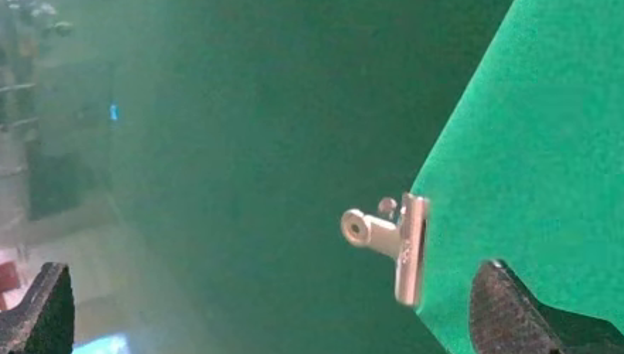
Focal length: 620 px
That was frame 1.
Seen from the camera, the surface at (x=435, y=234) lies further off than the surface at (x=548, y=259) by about 6 centimeters.
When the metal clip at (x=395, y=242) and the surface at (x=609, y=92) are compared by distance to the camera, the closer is the surface at (x=609, y=92).
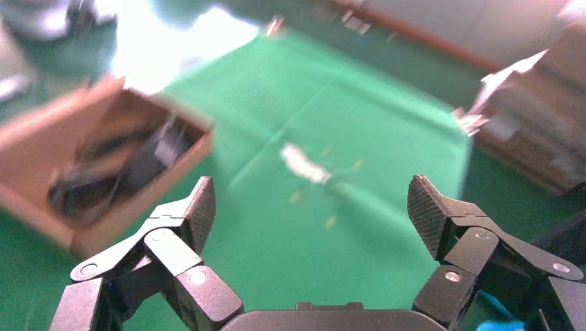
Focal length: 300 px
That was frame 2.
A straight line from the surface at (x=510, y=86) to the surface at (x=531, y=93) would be 10 centimeters long.
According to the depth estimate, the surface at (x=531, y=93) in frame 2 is 149 centimeters from the camera.
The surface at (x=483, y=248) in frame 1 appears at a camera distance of 38 centimeters.
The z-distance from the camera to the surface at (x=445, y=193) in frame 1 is 39 centimeters.
